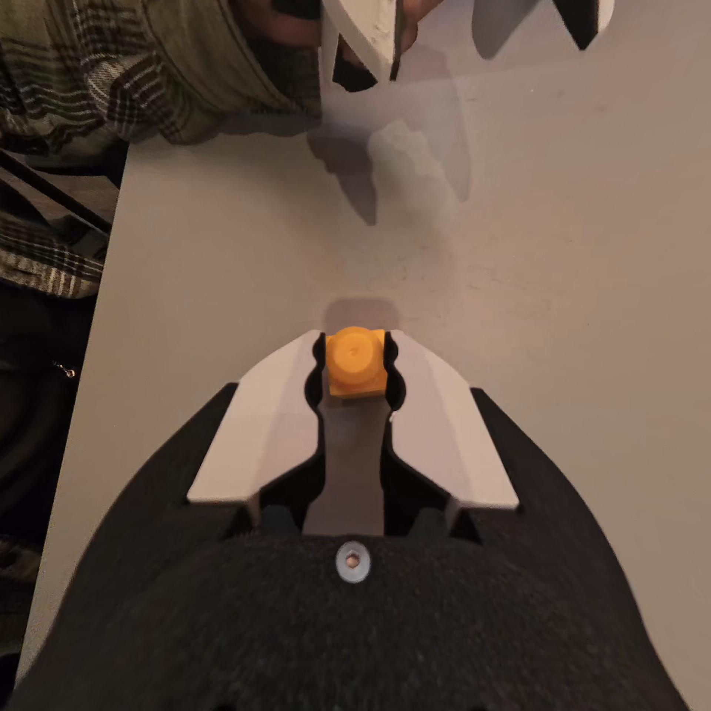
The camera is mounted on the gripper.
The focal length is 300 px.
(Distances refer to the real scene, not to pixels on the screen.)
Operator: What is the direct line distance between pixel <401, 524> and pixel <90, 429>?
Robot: About 20.8 centimetres.
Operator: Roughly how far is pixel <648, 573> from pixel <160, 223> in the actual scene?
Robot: About 37.1 centimetres.
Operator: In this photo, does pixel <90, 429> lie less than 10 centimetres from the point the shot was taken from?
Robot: No.
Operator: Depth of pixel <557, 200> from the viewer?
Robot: About 19.9 centimetres.
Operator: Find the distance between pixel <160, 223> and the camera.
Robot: About 22.5 centimetres.
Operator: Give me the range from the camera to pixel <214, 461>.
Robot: About 6.9 centimetres.
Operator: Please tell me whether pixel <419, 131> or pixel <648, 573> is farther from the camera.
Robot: Pixel <419, 131>.
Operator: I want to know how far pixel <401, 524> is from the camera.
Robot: About 16.9 centimetres.
